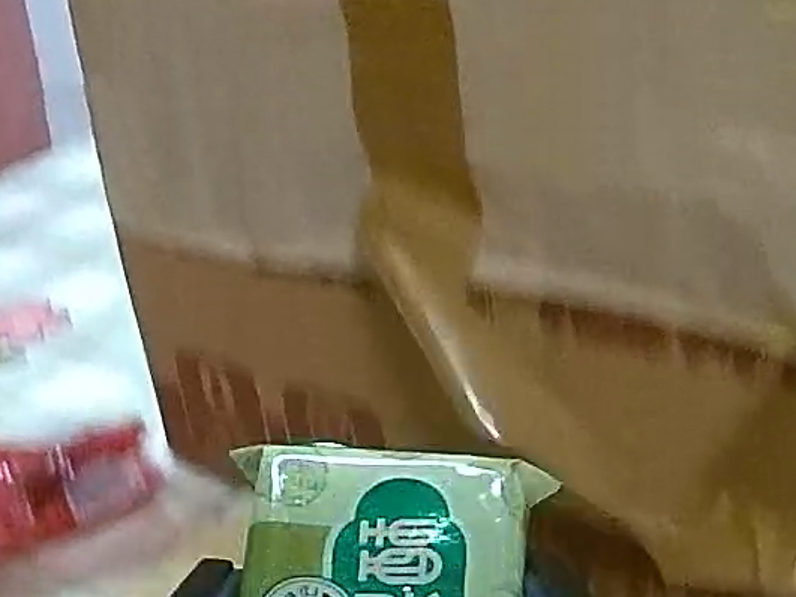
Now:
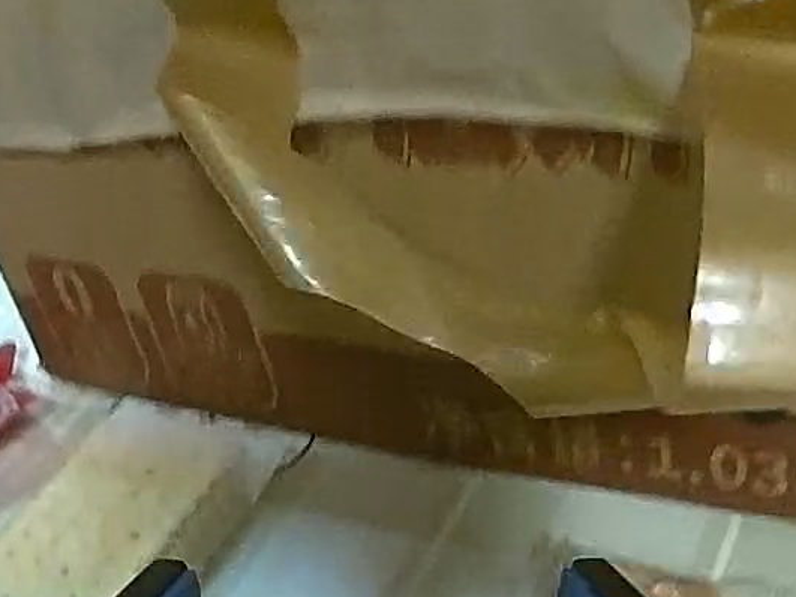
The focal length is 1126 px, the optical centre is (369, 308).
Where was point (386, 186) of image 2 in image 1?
[545, 353]
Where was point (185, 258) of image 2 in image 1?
[334, 378]
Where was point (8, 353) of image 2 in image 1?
[136, 428]
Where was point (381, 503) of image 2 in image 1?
out of view
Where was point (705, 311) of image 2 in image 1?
out of view
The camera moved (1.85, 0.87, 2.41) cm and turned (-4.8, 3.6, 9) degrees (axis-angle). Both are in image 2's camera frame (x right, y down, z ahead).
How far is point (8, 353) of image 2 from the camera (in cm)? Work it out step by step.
Same point in image 1: (136, 428)
Lens distortion: too large to triangulate
Depth ~ 35.2 cm
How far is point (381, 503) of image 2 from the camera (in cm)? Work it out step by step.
Same point in image 1: out of view, so can't triangulate
Depth ~ 27.1 cm
